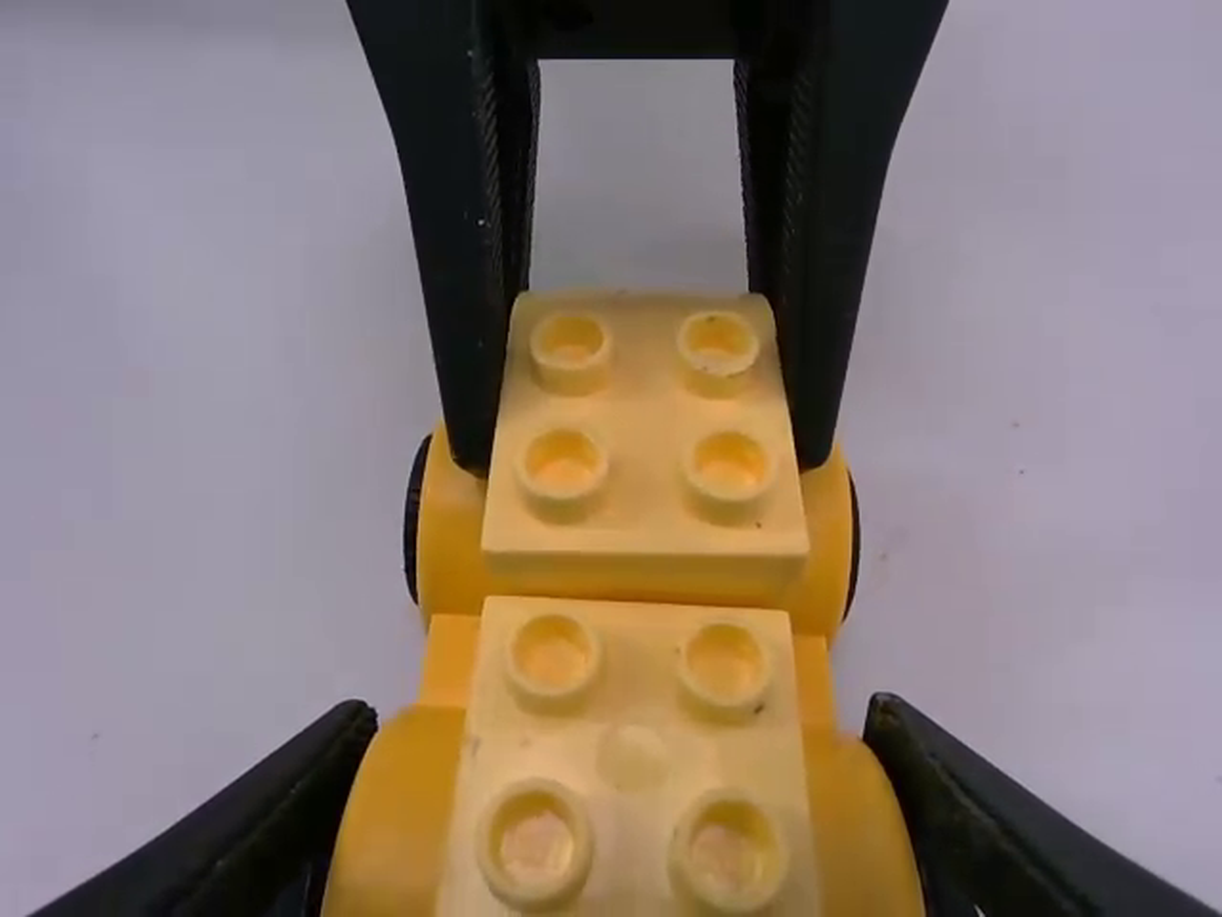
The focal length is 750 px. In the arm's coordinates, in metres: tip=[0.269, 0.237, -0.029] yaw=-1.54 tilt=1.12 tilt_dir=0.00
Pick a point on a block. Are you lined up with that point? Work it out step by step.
Block: at (634, 765)
Spot straight below the gripper: (618, 742)
Offset right in the picture ≈ 0.000 m
Offset up in the picture ≈ -0.012 m
Picture right, in the arm's axes = (cos(yaw), sin(yaw)) = (cos(-1.54), sin(-1.54)) = (0.031, -1.000)
Picture up, in the arm's axes = (-sin(yaw), cos(yaw)) = (1.000, 0.031)
Move = offset right * picture right + offset up * picture up = 0.000 * (0.031, -1.000) + (-0.012) * (1.000, 0.031) = (-0.012, 0.000) m
New position = tip + move = (0.269, 0.237) + (-0.012, 0.000) = (0.257, 0.237) m
Distance to move = sqrt((-0.012)^2 + 0.000^2) = 0.012 m
Lined up (within 0.02 m)? 0.012 < 0.02, so yes
